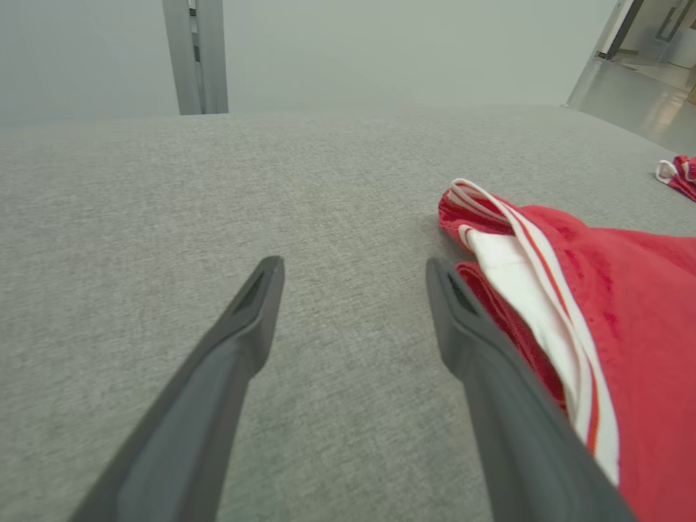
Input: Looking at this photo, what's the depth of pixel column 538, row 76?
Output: The depth is 0.861m.
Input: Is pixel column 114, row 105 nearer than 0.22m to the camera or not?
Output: No
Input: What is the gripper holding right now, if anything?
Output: The gripper is open and isn't holding anything.
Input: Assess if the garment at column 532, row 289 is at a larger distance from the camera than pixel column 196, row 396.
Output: Yes
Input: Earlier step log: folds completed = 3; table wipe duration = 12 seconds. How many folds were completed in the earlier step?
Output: The earlier step recorded 3 completed folds.
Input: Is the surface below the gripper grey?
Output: Yes, it is grey.
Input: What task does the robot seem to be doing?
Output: Handling or folding fabric items
